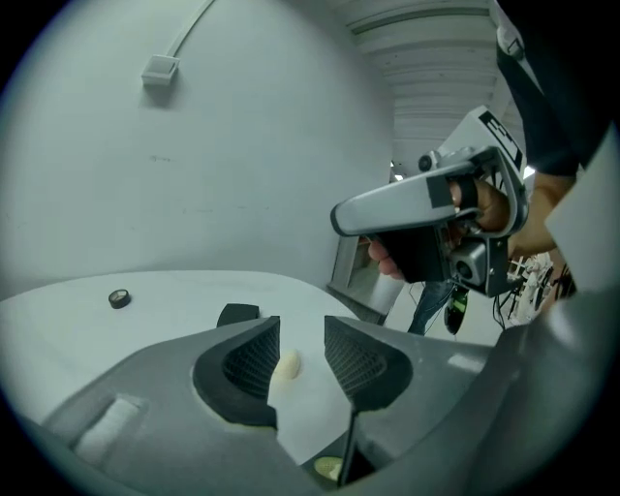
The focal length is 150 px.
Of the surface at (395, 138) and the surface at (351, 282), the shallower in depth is the surface at (351, 282).
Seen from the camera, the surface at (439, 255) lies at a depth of 0.108 meters.
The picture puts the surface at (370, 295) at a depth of 0.995 meters.
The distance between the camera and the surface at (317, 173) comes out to 0.704 meters.
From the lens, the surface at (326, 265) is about 0.998 meters away.
